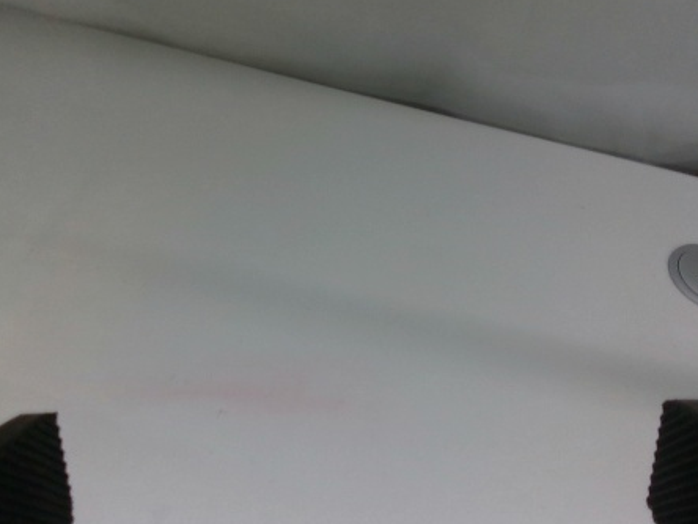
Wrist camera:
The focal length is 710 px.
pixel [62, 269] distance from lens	40 cm
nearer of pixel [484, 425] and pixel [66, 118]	Pixel [484, 425]
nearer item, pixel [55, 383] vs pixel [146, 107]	Pixel [55, 383]
